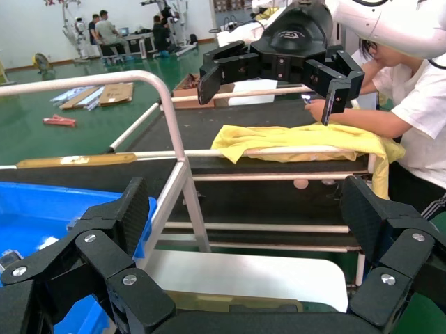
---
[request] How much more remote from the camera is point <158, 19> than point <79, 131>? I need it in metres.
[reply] 1.88
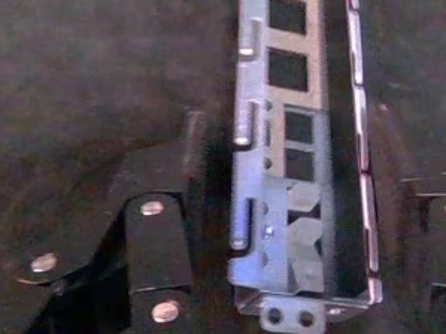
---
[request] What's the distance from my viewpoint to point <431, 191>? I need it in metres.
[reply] 0.12
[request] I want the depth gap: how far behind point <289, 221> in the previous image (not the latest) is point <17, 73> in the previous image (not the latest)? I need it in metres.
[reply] 5.21
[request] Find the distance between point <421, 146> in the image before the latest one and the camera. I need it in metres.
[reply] 1.07
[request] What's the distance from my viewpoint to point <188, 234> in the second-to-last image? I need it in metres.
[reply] 1.48
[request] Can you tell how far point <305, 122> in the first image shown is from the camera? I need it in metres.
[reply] 1.39
